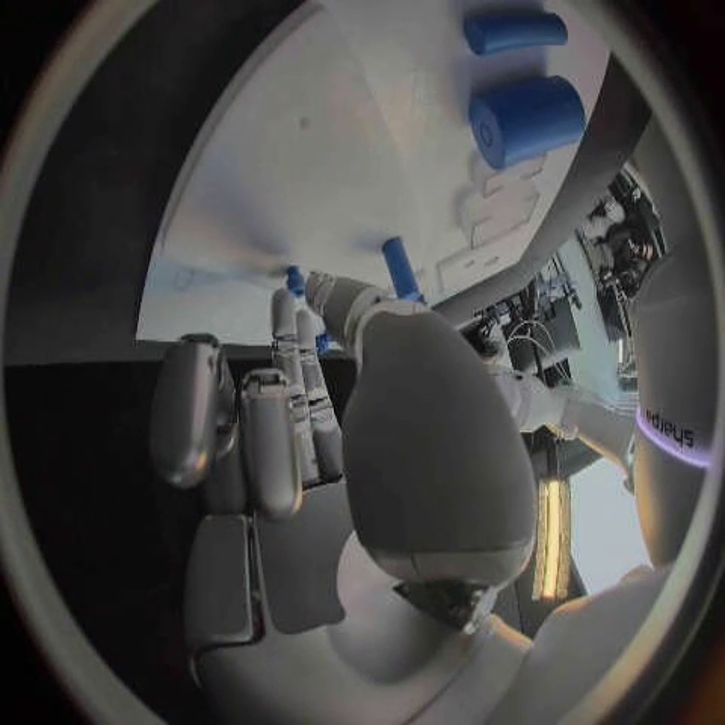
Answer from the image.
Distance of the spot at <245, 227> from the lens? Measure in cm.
I'd say 9.1 centimetres.
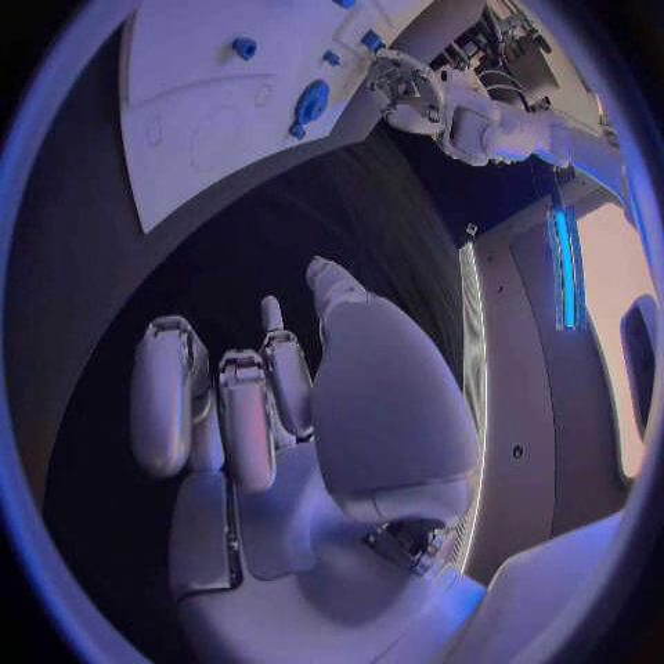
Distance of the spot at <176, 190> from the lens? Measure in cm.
I'd say 13.0 centimetres.
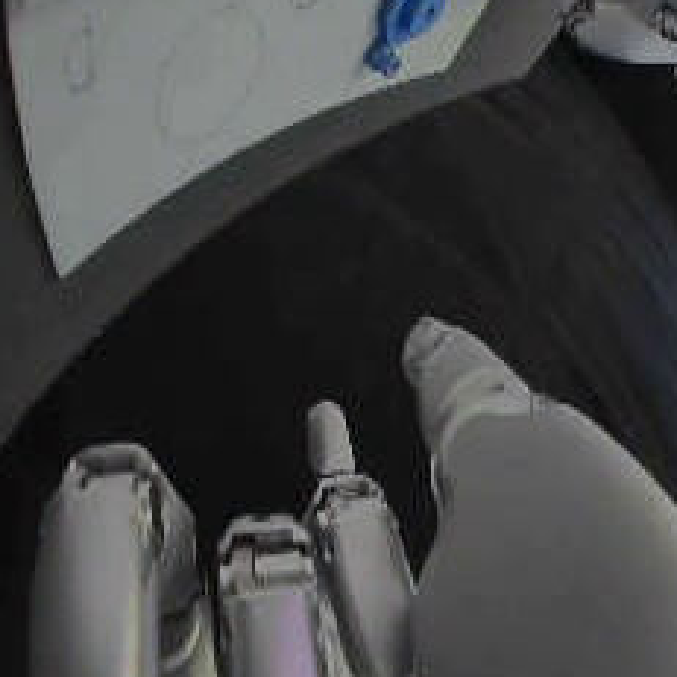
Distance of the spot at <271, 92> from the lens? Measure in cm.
I'd say 23.6 centimetres.
